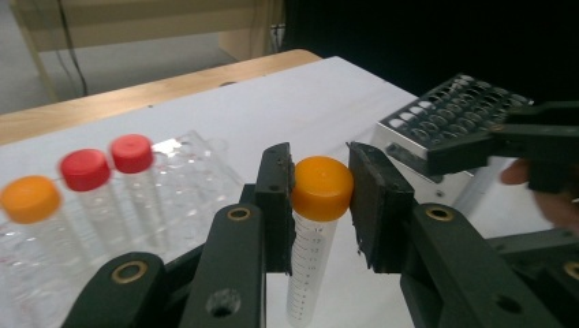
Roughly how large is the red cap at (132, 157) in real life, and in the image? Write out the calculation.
Real size ≈ 2.2 cm
Opposite edges: (128, 134), (135, 173)
Size in pixels = √((135 - 128)² + (173 - 134)²) = 40 px
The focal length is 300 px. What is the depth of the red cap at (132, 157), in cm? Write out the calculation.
Depth = focal length · real size / size in pixels = 300 · 2.2 / 40 = 16.5 cm
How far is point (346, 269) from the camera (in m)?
0.260
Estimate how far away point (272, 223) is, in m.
0.079
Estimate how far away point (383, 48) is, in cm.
109.2
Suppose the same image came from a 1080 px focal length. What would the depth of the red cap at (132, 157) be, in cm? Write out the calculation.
Depth = focal length · real size / size in pixels = 1080 · 2.2 / 40 = 59.4 cm
